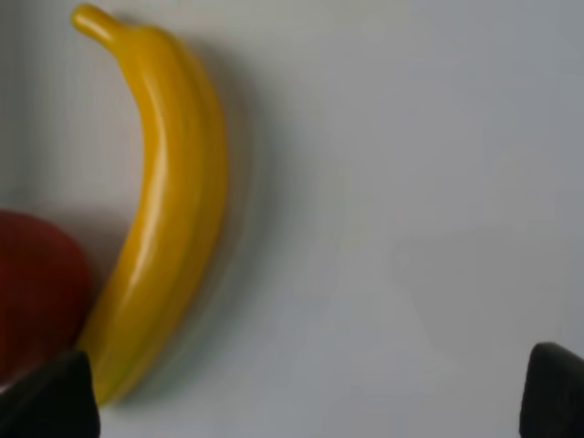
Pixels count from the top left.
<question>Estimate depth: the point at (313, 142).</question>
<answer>~0.28 m.</answer>
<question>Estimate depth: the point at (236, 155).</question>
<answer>~0.28 m.</answer>
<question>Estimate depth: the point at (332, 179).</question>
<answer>~0.28 m.</answer>
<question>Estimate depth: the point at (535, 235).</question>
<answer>~0.26 m.</answer>
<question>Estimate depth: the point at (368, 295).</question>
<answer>~0.27 m.</answer>
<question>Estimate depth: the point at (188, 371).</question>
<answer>~0.29 m.</answer>
